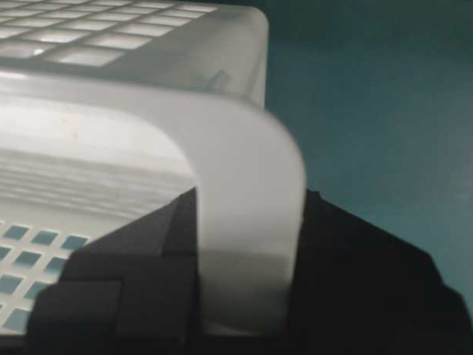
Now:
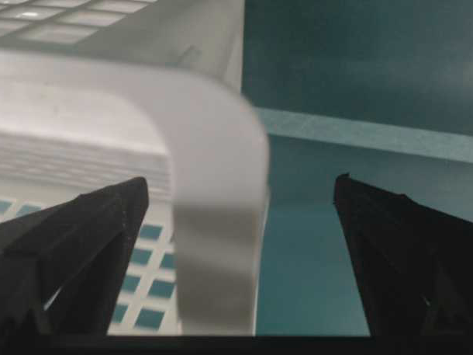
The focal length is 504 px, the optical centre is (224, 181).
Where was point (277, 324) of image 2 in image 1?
out of view
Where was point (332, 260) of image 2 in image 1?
out of view
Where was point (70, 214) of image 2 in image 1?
on the gripper
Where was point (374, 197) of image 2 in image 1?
on the gripper
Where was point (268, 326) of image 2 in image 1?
out of view
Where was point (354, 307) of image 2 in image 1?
out of view
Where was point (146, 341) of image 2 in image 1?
on the gripper
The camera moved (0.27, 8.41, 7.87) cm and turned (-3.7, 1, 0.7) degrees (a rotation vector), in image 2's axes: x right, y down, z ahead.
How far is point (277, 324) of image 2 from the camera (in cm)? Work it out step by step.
Match in image 1: out of view, so can't triangulate
Depth ≈ 28.4 cm
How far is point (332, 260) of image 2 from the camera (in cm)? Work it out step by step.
Match in image 1: out of view, so can't triangulate
Depth ≈ 25.1 cm
